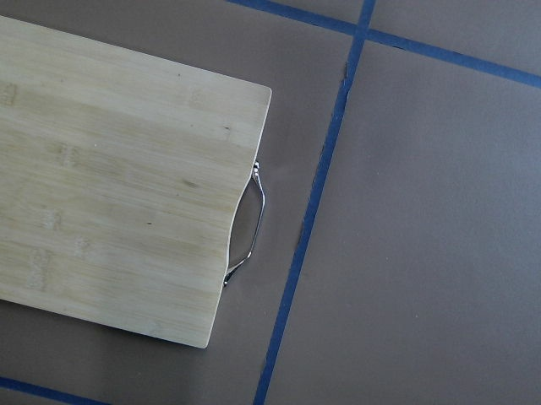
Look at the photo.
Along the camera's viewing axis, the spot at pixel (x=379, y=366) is 14 in out.
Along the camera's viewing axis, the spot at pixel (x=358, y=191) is 14 in out.
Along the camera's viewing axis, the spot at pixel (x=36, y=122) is 13 in out.
